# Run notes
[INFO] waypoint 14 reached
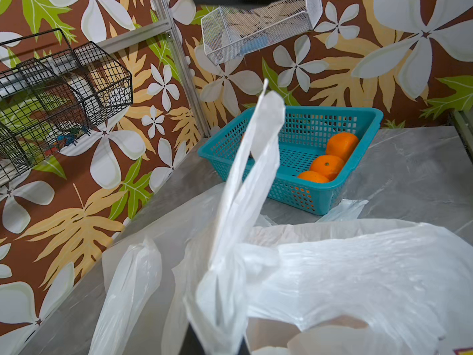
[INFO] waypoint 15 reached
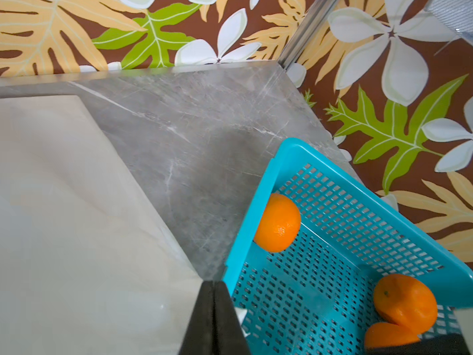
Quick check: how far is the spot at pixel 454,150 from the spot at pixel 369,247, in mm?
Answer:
roughly 247 mm
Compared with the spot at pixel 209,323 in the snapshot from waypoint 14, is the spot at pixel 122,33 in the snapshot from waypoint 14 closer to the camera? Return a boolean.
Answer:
false
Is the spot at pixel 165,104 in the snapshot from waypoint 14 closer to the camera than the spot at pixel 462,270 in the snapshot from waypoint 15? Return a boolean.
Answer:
false
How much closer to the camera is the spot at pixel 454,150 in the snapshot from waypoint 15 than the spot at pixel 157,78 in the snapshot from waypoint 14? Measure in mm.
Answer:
245 mm
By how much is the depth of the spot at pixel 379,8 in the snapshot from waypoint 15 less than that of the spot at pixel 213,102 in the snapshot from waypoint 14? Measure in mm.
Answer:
370 mm
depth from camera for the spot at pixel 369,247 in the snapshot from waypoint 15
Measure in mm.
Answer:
roughly 386 mm
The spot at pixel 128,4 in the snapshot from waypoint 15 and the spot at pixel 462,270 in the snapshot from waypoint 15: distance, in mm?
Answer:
roughly 594 mm
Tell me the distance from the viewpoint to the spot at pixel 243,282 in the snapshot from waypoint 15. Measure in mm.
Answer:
roughly 308 mm
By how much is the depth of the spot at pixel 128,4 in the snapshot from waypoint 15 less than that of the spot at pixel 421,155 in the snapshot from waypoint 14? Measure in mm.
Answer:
211 mm
